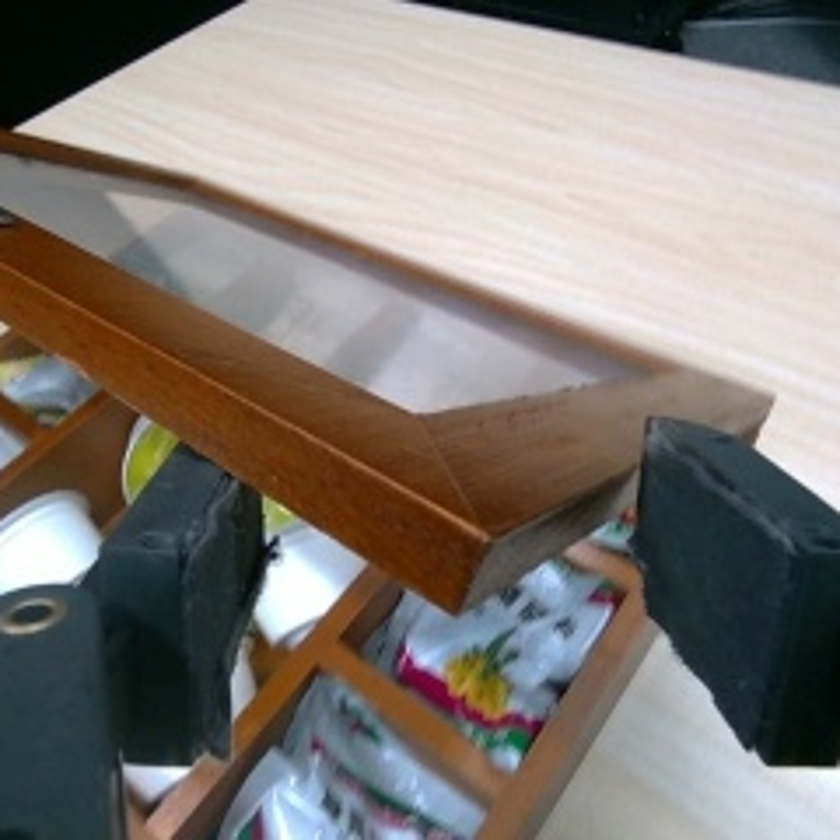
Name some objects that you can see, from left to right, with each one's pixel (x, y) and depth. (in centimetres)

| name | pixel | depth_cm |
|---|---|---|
| white paper cup | [309, 572] | 21.6 |
| clear plastic packet | [372, 785] | 18.6 |
| clear plastic packet | [502, 666] | 19.8 |

